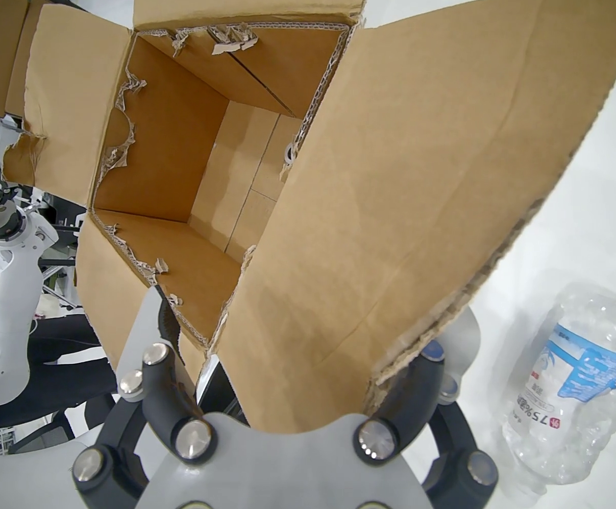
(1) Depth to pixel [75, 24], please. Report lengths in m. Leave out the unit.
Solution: 0.267
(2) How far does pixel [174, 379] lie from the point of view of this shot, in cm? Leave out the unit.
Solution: 7.2
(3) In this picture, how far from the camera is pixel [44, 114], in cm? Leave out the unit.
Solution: 29.2
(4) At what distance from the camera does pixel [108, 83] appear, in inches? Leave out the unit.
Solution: 11.8
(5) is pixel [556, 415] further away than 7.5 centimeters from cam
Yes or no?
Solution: yes
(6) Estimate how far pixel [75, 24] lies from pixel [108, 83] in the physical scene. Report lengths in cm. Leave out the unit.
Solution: 7.9
